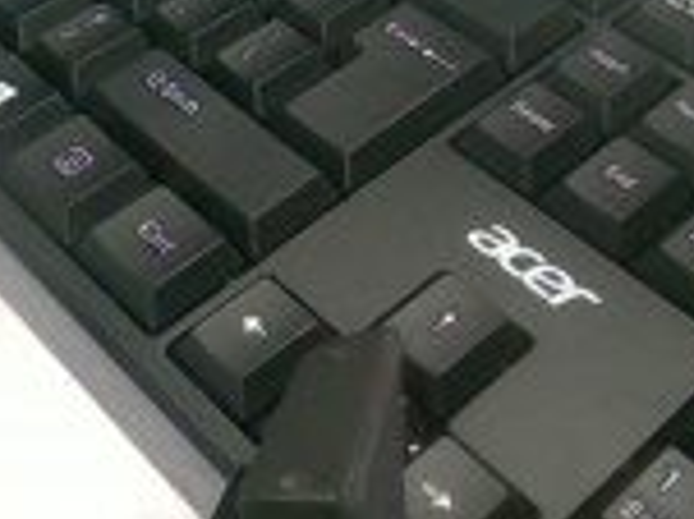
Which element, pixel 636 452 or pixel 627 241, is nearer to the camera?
pixel 636 452

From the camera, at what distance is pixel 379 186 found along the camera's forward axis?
0.163 metres

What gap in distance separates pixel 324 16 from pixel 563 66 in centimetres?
4.5

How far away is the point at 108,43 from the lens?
18.9 centimetres

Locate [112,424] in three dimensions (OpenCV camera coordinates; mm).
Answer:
(-36, 26, 160)

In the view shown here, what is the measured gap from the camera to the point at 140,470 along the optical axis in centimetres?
15.4

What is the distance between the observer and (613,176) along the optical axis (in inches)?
6.02

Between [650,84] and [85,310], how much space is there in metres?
0.098

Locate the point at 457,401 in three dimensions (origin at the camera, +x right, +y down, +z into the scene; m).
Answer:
(0.015, 0.020, 0.135)

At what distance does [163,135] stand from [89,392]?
4.4 centimetres

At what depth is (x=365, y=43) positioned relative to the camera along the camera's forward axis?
18.0cm

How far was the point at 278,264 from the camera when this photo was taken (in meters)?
0.155

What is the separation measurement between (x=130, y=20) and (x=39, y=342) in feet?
0.215

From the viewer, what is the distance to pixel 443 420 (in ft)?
0.441

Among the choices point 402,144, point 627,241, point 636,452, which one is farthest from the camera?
point 402,144

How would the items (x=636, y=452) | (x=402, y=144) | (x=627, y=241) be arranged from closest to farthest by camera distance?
(x=636, y=452) → (x=627, y=241) → (x=402, y=144)

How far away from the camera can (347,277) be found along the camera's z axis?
5.98 inches

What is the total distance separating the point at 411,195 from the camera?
16.1cm

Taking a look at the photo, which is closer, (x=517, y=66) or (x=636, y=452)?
(x=636, y=452)

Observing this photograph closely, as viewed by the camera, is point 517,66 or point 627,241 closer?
point 627,241

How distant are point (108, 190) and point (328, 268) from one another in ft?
0.129

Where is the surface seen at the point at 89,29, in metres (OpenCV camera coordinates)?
(-0.045, -0.041, 0.192)

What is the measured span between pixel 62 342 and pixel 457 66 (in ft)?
0.260
